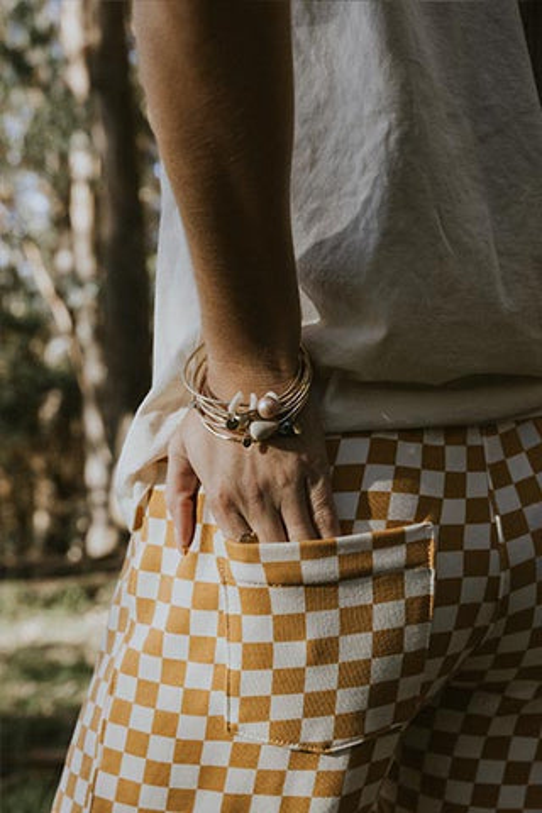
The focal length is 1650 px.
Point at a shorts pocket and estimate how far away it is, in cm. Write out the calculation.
Position in the image: (327, 636)
Edge pixels: (243, 735), (422, 522)
Size in the image = √((422 - 243)² + (735 - 522)²) = 278 px
True size ≈ 16.5 cm
Distance from the camera = focal length · true size / size in the image = 1650 · 16.5 / 278 = 97.9 cm
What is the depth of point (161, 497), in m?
1.04
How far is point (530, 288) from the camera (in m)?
1.03
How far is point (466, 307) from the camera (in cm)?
100.1
